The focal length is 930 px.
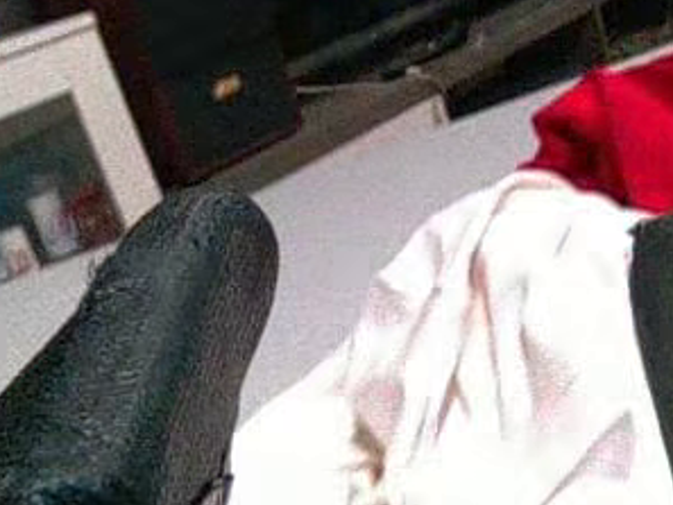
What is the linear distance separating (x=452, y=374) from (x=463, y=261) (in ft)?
0.143

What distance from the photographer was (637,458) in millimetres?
295

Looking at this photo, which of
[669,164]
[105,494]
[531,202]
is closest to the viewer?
[105,494]

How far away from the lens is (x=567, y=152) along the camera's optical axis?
23.04 inches

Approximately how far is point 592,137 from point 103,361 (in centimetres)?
53.1

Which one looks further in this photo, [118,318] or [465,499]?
[465,499]

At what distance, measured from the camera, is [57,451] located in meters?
0.063

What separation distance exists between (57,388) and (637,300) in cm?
6.3

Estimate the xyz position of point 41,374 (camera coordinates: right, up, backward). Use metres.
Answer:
(-0.021, -0.009, -0.069)

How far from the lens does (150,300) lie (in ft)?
0.250

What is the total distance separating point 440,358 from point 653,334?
219 millimetres

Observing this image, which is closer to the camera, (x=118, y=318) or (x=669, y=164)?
(x=118, y=318)

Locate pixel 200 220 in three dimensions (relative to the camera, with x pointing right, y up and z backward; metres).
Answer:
(-0.013, 0.003, -0.091)

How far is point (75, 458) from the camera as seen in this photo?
6.2cm

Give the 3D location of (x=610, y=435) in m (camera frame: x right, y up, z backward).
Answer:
(0.087, -0.058, -0.293)

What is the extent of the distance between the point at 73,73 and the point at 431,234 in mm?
907

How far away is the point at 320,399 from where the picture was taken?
357mm

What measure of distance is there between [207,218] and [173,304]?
0.017 m

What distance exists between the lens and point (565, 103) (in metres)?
0.593

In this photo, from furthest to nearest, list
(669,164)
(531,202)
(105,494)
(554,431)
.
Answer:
(669,164)
(531,202)
(554,431)
(105,494)

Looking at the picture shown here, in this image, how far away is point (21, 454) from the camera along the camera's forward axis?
0.063m

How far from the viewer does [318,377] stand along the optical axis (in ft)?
1.236

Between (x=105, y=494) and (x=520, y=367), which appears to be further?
(x=520, y=367)
